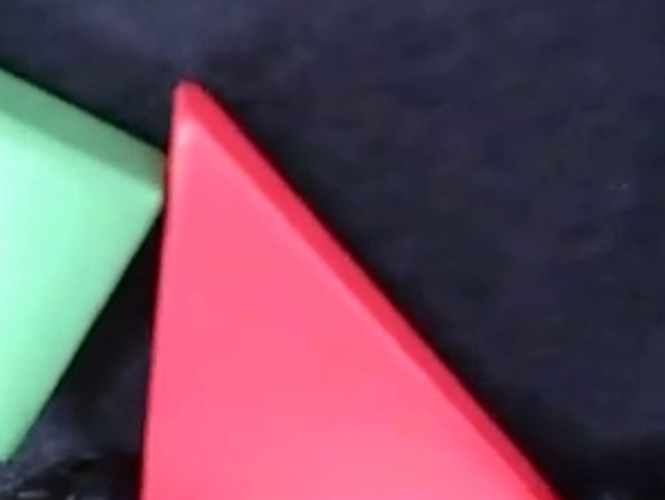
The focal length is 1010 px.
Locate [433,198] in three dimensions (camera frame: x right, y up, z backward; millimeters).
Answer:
(9, 4, -93)

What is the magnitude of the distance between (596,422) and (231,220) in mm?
47

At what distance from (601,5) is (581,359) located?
3.6 cm

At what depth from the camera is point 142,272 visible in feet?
0.319

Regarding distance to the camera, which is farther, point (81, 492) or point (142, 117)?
point (81, 492)

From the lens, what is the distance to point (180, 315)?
9.2 cm

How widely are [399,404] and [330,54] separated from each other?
0.035 meters

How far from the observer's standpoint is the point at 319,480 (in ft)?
0.342

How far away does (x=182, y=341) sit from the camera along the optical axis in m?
0.094

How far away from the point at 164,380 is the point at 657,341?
4.8cm

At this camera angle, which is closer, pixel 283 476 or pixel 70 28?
pixel 70 28

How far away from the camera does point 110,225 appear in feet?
0.271

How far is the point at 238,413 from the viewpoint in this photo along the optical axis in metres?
0.099

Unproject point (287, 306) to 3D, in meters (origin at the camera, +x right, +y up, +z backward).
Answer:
(-0.004, -0.005, -0.092)

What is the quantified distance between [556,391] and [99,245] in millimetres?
50

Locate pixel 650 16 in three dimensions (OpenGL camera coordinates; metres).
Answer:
(0.024, 0.018, -0.085)

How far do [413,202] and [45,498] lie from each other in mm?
50

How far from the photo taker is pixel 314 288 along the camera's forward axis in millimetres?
91

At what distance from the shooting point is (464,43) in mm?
85

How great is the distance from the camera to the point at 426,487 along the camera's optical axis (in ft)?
0.345

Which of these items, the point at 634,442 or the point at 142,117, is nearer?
the point at 142,117
